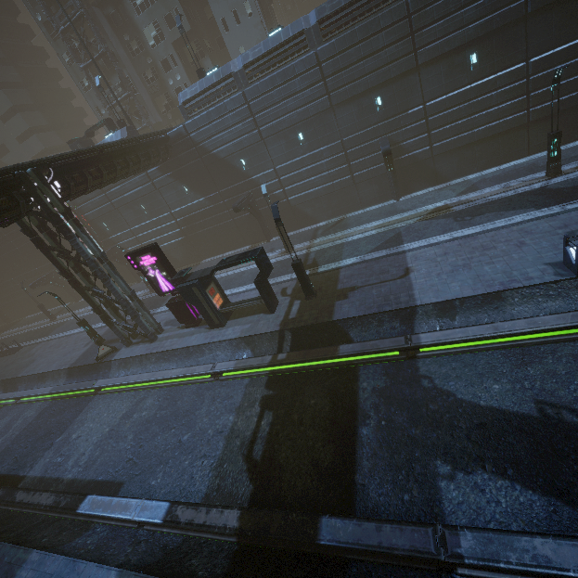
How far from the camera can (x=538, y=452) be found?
8.11 meters

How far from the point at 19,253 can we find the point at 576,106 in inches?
2267

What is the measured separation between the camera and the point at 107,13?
33.7 meters

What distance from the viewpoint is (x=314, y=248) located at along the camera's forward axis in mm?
23059

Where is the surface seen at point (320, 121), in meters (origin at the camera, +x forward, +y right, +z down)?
(22.91, 2.44, -12.99)

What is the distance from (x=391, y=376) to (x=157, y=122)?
41742mm

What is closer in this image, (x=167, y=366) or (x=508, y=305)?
(x=508, y=305)

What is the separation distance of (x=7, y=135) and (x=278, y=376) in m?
59.2

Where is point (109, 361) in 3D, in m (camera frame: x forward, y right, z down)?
(21.23, -12.87, 5.17)

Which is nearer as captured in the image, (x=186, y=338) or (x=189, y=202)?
(x=186, y=338)

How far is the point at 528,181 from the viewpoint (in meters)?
18.3

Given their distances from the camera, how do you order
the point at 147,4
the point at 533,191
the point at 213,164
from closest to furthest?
the point at 533,191
the point at 213,164
the point at 147,4

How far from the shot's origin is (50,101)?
48.3 meters

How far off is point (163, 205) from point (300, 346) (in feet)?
75.3

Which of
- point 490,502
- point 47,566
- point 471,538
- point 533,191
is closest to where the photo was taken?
point 471,538

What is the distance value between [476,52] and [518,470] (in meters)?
23.5

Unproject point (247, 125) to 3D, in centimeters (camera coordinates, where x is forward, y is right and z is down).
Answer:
(2403, -338, -1325)

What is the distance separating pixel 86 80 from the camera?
1394 inches

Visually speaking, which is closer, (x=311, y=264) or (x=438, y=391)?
(x=438, y=391)

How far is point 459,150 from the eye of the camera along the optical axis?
22.1m

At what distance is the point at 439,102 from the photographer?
2057cm

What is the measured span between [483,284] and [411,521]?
9.50 m

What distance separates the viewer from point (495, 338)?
11164mm
